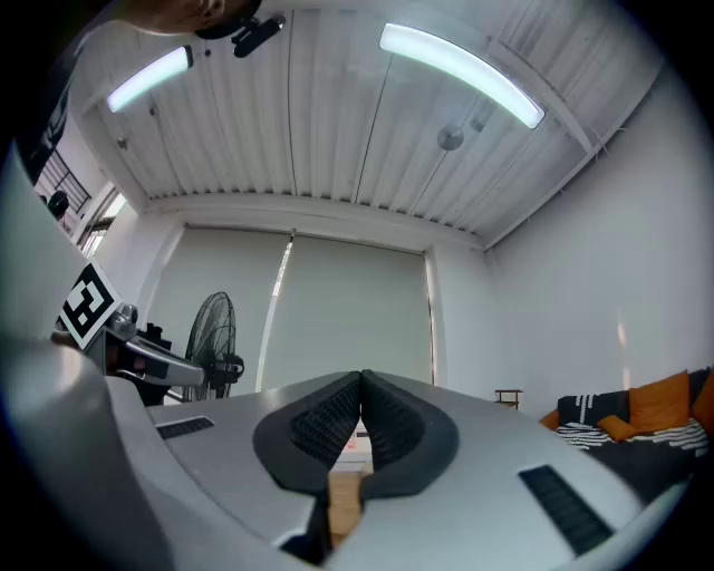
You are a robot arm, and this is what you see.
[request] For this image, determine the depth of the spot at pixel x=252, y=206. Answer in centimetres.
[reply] approximately 183.2 centimetres
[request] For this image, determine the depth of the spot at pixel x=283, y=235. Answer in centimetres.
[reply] approximately 208.1 centimetres
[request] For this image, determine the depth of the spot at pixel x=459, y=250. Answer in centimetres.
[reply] approximately 231.8 centimetres
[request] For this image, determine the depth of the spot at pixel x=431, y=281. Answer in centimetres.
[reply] approximately 215.3 centimetres
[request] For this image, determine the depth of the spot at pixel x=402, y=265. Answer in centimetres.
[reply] approximately 224.6 centimetres
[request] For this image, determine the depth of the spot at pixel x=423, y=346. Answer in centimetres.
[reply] approximately 184.9 centimetres
